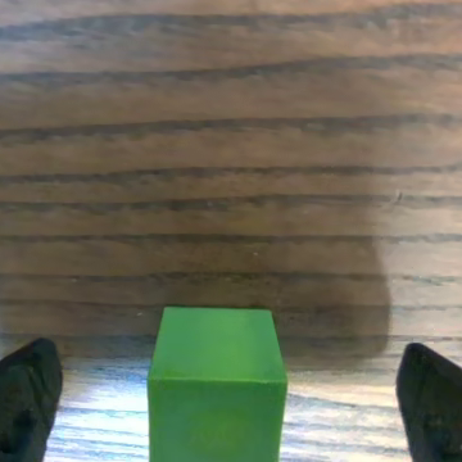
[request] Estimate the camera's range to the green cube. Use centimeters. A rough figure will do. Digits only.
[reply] 8
